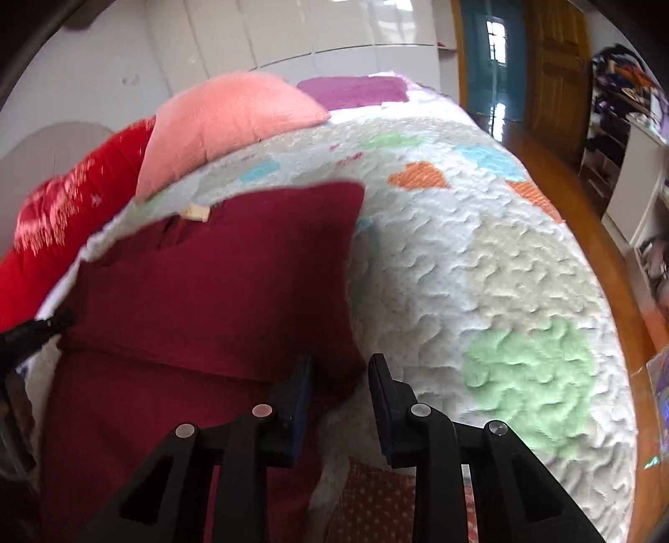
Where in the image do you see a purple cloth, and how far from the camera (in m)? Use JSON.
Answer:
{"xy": [355, 90], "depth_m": 0.515}

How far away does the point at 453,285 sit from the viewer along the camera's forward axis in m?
0.151

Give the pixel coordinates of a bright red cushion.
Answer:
[65, 216]

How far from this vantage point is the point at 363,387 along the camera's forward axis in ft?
0.411

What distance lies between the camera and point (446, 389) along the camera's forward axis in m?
0.115

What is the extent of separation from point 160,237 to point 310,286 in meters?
0.243

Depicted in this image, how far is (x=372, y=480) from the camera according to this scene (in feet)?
0.312

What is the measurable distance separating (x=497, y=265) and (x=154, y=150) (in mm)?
572

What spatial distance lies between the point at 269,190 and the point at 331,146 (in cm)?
14.7

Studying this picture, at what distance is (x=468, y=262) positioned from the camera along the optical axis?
0.520 ft

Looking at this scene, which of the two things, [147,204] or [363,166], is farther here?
[147,204]

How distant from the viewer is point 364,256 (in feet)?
0.597

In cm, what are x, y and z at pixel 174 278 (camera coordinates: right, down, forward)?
(-13.0, -1.4, 17.9)

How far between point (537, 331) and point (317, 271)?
144mm

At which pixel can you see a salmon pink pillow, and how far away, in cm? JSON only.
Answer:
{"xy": [225, 120], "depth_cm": 36.0}

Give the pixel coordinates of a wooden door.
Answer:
(556, 72)

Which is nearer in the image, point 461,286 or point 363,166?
point 461,286

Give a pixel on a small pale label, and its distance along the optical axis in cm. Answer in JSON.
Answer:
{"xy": [195, 212], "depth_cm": 27.0}

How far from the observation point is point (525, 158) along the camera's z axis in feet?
4.389

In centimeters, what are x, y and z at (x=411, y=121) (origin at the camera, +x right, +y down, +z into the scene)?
(12.9, -29.8, 35.2)

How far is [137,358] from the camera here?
0.498ft
